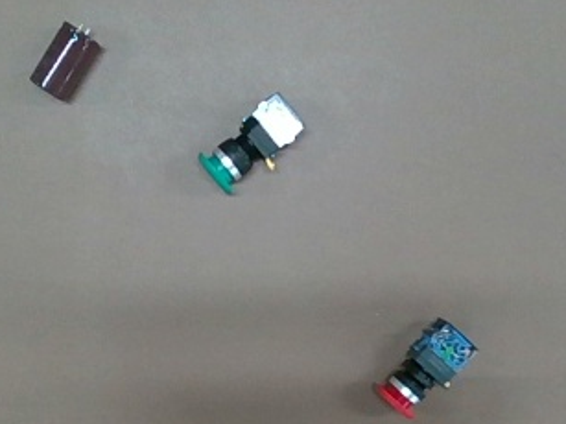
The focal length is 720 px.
range the brown cylinder at <69, 59> to the red-capped switch at <426, 369>:
357 mm.
the spot at pixel <367, 397> depth value:
576 mm.
camera range to the brown cylinder at <69, 59>:
529 mm.
the red-capped switch at <426, 369> camera range:
549 mm.
the spot at pixel <517, 17> depth (from camera):
562 mm.
the green-capped switch at <253, 144> depth estimate:
536 mm.
